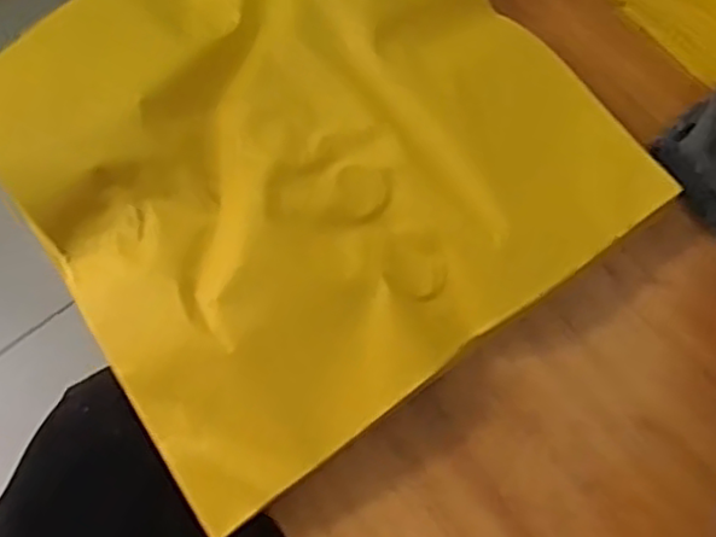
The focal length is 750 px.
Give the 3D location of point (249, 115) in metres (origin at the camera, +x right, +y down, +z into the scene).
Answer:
(-0.058, -0.082, 0.393)

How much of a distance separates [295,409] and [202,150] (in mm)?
142

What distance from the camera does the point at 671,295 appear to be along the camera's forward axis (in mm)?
414

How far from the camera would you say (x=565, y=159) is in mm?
401

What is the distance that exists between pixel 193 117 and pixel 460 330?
0.584ft

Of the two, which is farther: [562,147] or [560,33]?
[560,33]

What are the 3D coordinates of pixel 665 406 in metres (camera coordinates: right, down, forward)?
(0.152, 0.066, 0.397)

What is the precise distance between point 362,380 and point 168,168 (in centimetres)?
14.8

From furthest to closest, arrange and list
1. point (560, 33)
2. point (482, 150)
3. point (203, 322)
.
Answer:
point (560, 33), point (482, 150), point (203, 322)

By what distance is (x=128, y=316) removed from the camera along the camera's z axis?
1.206 feet

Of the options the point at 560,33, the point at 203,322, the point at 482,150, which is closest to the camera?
the point at 203,322

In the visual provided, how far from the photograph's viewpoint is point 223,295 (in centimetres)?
36.6

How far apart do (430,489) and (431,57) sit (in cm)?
22.4

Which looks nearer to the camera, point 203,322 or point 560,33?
point 203,322

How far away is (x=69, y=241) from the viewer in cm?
38.3

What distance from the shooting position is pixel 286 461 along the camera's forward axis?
0.35 meters

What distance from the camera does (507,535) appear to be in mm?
376

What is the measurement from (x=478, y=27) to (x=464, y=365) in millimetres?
188

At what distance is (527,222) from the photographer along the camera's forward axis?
1.287ft

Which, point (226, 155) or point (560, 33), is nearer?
point (226, 155)

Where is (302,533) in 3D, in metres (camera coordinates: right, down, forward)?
(-0.027, 0.124, 0.373)

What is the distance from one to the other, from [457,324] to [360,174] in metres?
0.09

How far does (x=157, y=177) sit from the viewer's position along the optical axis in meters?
0.39
